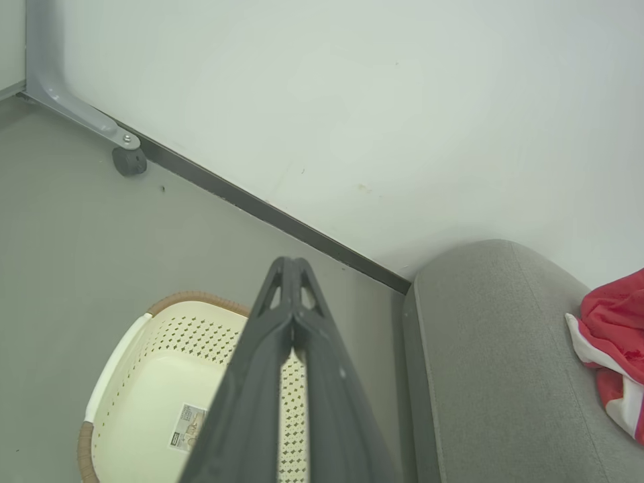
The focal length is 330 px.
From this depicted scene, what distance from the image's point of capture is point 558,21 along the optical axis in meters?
0.49

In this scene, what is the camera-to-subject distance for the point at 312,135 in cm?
63.6

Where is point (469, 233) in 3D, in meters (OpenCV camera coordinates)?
(0.333, -0.016, 0.773)

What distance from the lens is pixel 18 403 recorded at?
0.34m

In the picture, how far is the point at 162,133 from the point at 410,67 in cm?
48.3

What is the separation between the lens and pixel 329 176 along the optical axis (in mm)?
698

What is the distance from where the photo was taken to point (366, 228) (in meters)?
0.79

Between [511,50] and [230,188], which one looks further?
[230,188]

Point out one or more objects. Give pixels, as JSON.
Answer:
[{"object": "paper label", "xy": [188, 427]}]

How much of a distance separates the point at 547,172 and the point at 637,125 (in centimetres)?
14.3

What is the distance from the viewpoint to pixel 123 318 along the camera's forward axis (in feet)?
1.56

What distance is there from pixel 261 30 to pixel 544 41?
16.62 inches

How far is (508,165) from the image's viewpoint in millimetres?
650

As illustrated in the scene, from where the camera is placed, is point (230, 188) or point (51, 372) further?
point (230, 188)

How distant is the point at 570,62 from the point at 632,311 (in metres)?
0.38

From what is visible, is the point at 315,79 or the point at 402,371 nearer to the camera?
the point at 315,79

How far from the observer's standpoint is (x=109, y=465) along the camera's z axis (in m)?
0.38

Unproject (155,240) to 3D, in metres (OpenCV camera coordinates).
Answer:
(-0.311, -0.002, 0.584)
